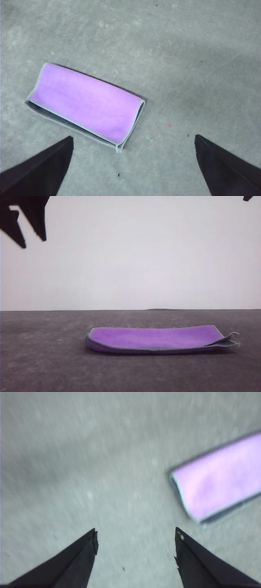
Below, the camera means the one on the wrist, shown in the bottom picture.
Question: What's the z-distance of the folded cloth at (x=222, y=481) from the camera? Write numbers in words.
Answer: Thirty-five centimetres.

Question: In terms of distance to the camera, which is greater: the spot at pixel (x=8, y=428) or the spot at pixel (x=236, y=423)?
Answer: The spot at pixel (x=236, y=423).

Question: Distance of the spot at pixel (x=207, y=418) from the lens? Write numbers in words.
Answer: Thirty-six centimetres.

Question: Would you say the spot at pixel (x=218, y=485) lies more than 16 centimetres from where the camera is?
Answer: Yes.

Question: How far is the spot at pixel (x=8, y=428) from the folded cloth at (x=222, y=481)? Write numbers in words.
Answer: Thirty-eight centimetres.

